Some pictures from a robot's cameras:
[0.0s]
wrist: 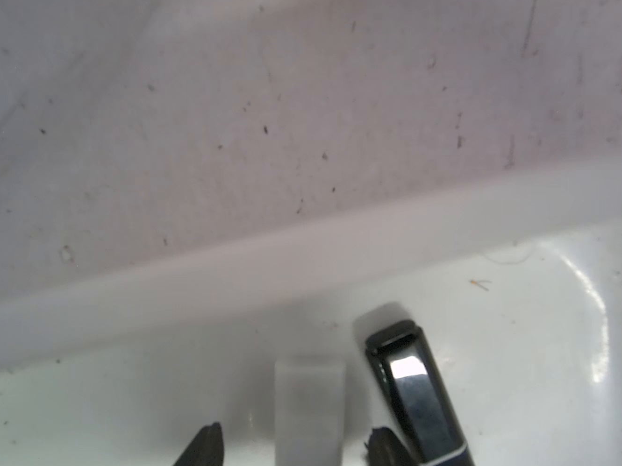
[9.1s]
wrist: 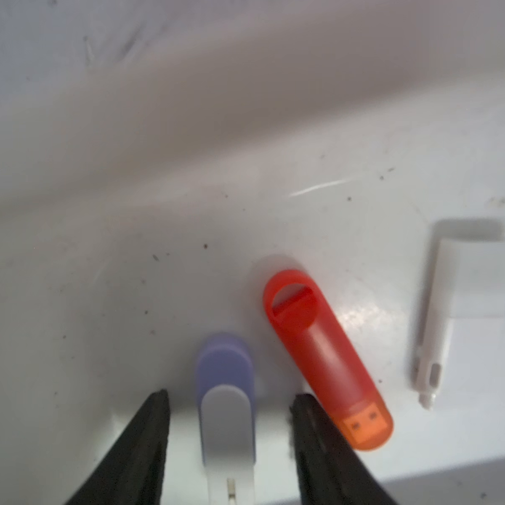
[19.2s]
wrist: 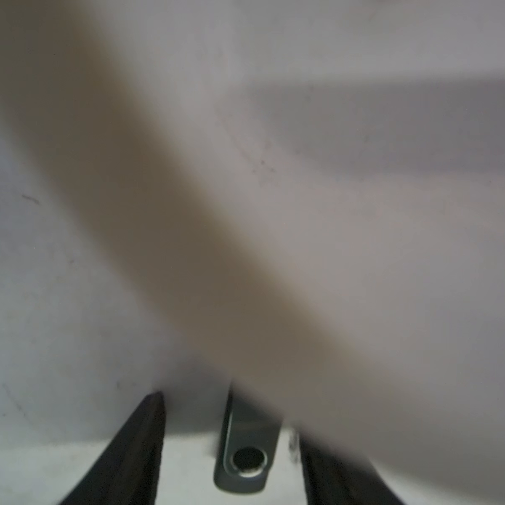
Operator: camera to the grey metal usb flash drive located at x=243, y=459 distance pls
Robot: about 9 cm
